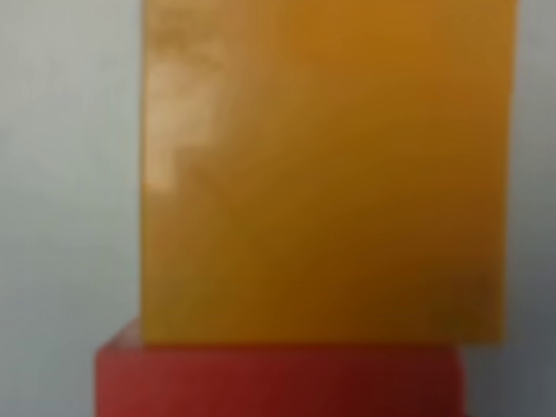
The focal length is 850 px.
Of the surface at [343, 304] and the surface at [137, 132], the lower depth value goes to the surface at [343, 304].
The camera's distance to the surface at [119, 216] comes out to 5.1 inches.
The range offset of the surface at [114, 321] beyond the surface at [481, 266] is 1.5 inches.
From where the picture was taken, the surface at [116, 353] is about 3.4 inches away.
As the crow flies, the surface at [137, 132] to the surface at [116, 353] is 1.9 inches.
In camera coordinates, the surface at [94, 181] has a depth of 5.0 inches.
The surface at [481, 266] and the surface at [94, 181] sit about 2.4 inches from each other.
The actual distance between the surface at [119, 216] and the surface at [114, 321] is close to 0.6 inches.
